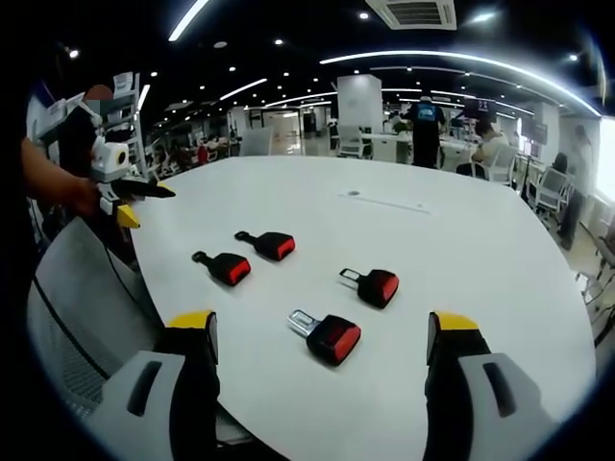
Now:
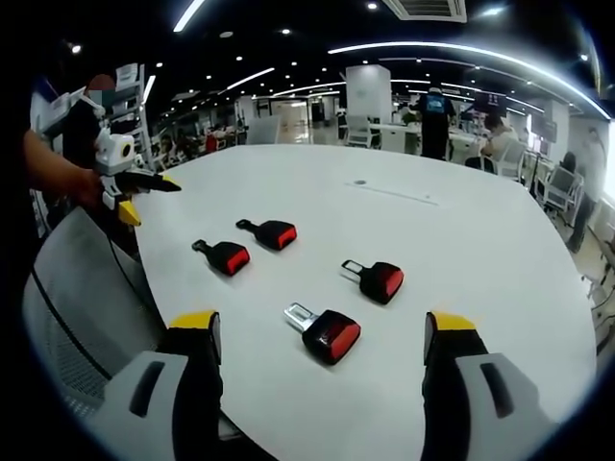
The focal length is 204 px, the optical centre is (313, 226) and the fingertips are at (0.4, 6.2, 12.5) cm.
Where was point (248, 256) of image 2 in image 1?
[249, 267]
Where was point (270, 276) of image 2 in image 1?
[271, 285]
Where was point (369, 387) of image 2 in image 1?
[371, 386]
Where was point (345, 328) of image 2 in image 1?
[346, 331]
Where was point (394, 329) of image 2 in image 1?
[392, 332]
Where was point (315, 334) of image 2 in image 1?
[318, 338]
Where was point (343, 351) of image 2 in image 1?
[345, 353]
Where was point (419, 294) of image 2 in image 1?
[414, 298]
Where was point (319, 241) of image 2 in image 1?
[316, 251]
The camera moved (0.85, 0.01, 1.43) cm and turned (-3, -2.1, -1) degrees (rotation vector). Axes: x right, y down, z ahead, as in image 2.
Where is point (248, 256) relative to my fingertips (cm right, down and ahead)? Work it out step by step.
Match in image 1: (249, 267)
Lens distortion: small
With the camera's turn undone = (249, 267) rotated by (3, 2.1, 1) degrees = (257, 255)
Disparity in x = 257 - 248 = 9 px, too small to triangulate
Estimated depth ~ 32.1 cm
Right of the camera ~ -10.7 cm
Down from the camera ~ 5.1 cm
From the fingertips = (right, down, depth) - fingertips = (-10.7, 5.1, 32.1) - (0.4, 6.2, 12.5) = (-11.1, -1.1, 19.6) cm
Would closing now pinch that exact spot? no
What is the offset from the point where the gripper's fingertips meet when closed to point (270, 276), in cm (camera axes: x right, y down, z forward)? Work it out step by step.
Match in image 1: (271, 285)
Lens distortion: small
With the camera's turn undone = (271, 285) rotated by (3, 2.1, 1) degrees = (278, 273)
Disparity in x = 278 - 270 = 8 px, too small to triangulate
Estimated depth ~ 29.9 cm
Right of the camera ~ -6.6 cm
Down from the camera ~ 7.7 cm
From the fingertips = (right, down, depth) - fingertips = (-6.6, 7.7, 29.9) - (0.4, 6.2, 12.5) = (-7.0, 1.5, 17.4) cm
Would closing now pinch that exact spot? no
